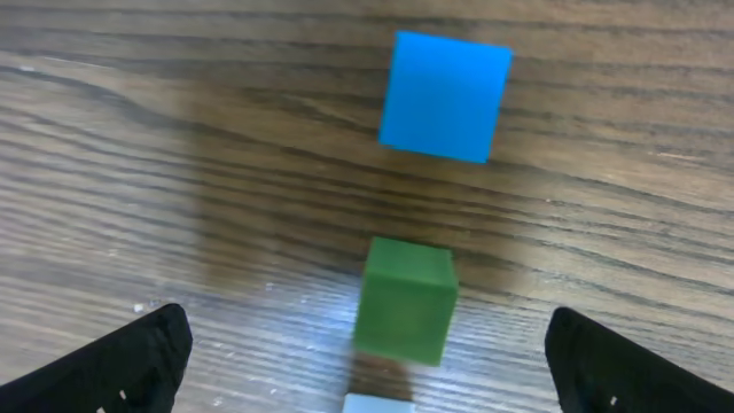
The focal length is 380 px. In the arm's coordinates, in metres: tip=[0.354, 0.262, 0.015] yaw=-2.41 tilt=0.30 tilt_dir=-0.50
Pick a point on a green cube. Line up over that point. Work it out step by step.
Green cube: at (408, 279)
Spot straight below the gripper: (367, 320)
Gap right in the image ≈ 0.010 m
Gap up in the image ≈ 0.013 m
Image right, in the arm's axes = (cos(yaw), sin(yaw)) = (cos(-2.41), sin(-2.41)) = (-0.744, -0.668)
Image up, in the arm's axes = (-sin(yaw), cos(yaw)) = (0.668, -0.744)
Move = gap right · image right + gap up · image up = 0.010 · (-0.744, -0.668) + 0.013 · (0.668, -0.744) = (0.001, -0.016) m
Goal = tip + move = (0.354, 0.262) + (0.001, -0.016) = (0.355, 0.246) m
Distance to move = √(0.001² + (-0.016)²) = 0.016 m
Lined up to begin with (within 0.02 m)? 0.016 < 0.02, so yes
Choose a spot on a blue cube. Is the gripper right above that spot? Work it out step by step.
Blue cube: at (450, 72)
Spot straight below the gripper: (367, 320)
Gap right in the image ≈ 0.017 m
Gap up in the image ≈ 0.064 m
Image right, in the arm's axes = (cos(yaw), sin(yaw)) = (cos(-2.41), sin(-2.41)) = (-0.744, -0.668)
Image up, in the arm's axes = (-sin(yaw), cos(yaw)) = (0.668, -0.744)
Move = gap right · image right + gap up · image up = 0.017 · (-0.744, -0.668) + 0.064 · (0.668, -0.744) = (0.030, -0.059) m
Goal = tip + move = (0.354, 0.262) + (0.030, -0.059) = (0.384, 0.203) m
Distance to move = √(0.030² + (-0.059)²) = 0.066 m
Lined up (within 0.02 m)? 0.066 ≥ 0.02, so no
